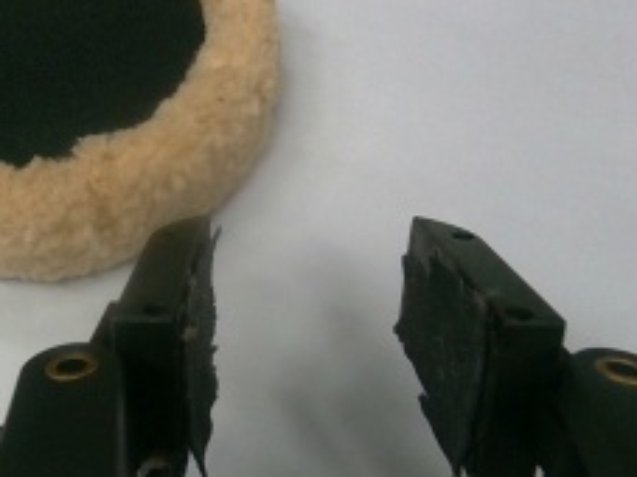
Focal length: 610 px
**Question:** In this picture, how far from the camera is the surface at (627, 141)?
**Answer:** In camera coordinates, the surface at (627, 141) has a depth of 18.2 centimetres.

**Question:** Compute the norm of the vector from the surface at (96, 46) to the surface at (627, 141).
**Answer:** The Euclidean distance from the surface at (96, 46) to the surface at (627, 141) measures 14.9 centimetres.

**Question:** Distance of the surface at (366, 60) from the lens?
**Answer:** Seen from the camera, the surface at (366, 60) lies at a depth of 19.6 centimetres.

**Question:** Work out how far the surface at (324, 195) is from the camera's viewpoint.
**Answer:** From the viewpoint of this photo, the surface at (324, 195) is 16.7 centimetres away.

**Question:** From the camera, how far is the surface at (200, 279)?
**Answer:** The depth at the surface at (200, 279) is 8.8 centimetres.

**Question:** Can you measure the surface at (175, 46) to the surface at (324, 195)?
**Answer:** Measured in 3D, the distance from the surface at (175, 46) to the surface at (324, 195) is 5.6 centimetres.

